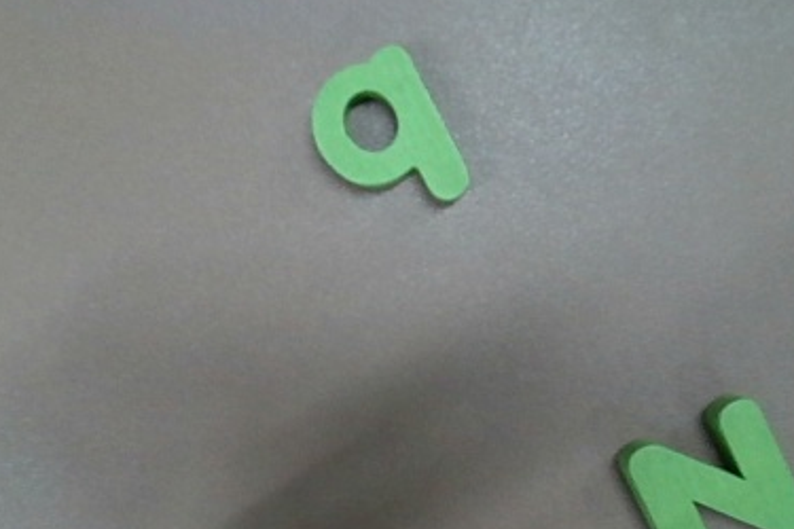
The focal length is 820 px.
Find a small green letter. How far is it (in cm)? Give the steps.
Position in the image: (424, 149)
Edges: (335, 168), (438, 114)
Apparent size = sqrt((438 - 335)^2 + (168 - 114)^2) = 116 px
True size: about 2.3 cm
Depth = focal length * true size / apparent size = 820 * 2.3 / 116 = 16.3 cm
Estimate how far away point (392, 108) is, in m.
0.163
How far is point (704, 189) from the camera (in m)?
0.167
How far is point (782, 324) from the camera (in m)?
0.170
